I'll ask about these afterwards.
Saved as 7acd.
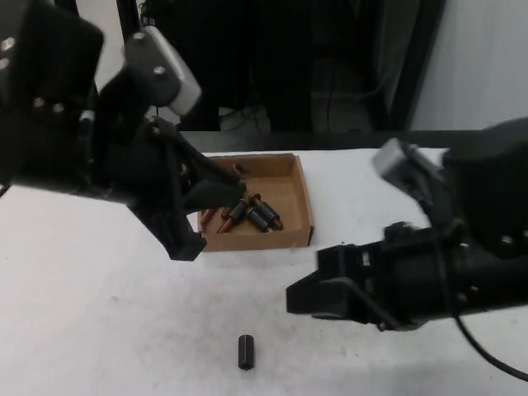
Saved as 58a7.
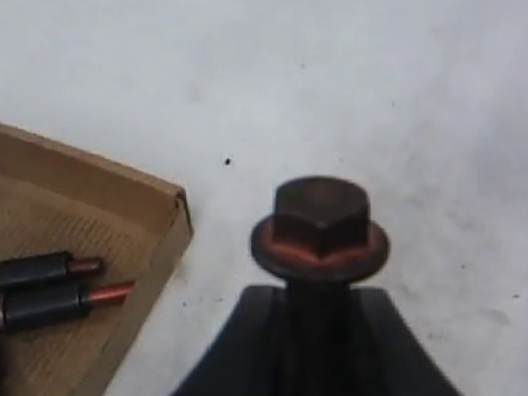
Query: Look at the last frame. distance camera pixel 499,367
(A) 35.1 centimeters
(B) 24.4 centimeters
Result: A
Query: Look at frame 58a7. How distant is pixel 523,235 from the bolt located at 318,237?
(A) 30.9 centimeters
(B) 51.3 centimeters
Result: A
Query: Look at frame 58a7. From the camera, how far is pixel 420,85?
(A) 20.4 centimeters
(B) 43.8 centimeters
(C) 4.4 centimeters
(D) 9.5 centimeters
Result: B
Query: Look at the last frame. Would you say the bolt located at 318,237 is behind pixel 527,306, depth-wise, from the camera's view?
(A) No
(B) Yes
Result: A
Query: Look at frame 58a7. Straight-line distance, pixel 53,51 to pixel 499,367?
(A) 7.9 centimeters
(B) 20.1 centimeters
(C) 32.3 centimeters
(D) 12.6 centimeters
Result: C
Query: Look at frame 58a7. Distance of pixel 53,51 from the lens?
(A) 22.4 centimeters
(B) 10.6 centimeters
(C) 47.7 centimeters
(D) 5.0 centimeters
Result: C
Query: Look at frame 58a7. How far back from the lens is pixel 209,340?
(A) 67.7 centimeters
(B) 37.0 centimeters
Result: B
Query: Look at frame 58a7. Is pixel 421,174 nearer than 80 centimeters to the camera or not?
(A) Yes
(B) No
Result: A
